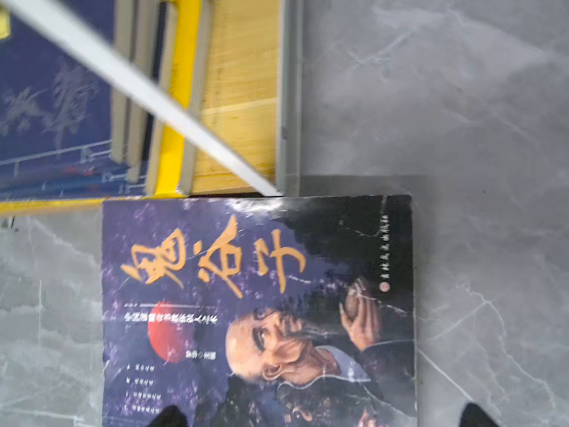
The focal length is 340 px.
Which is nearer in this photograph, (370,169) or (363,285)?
(363,285)

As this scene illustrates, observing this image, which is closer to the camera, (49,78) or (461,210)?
(461,210)

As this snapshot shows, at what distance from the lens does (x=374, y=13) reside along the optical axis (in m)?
0.262

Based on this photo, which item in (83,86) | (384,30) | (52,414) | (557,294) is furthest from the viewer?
(52,414)

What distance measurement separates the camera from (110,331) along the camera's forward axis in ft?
0.810

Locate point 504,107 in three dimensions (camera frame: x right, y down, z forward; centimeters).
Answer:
(14.3, -6.4, 21.1)

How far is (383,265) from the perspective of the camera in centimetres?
19.4

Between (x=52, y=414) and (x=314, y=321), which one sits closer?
(x=314, y=321)

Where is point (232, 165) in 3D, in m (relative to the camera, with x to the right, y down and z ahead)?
(-0.024, -0.022, 0.177)

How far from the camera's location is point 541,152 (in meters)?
0.196

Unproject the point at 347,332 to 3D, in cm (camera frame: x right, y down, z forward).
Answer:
(3.8, 6.5, 19.4)

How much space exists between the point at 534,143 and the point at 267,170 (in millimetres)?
166

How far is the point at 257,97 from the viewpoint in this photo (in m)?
0.234

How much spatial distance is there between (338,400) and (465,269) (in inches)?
4.09

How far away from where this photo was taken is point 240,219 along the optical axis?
0.226m

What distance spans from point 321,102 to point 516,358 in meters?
0.201

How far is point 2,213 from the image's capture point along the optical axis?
0.298 metres

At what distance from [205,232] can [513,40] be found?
0.237 meters

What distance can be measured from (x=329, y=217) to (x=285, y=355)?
0.083 m

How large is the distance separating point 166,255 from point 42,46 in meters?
0.143

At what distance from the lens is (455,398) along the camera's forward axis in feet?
0.594

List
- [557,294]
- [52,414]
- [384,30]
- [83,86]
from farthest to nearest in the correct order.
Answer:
[52,414], [384,30], [83,86], [557,294]

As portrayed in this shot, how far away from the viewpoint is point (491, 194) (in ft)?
0.659
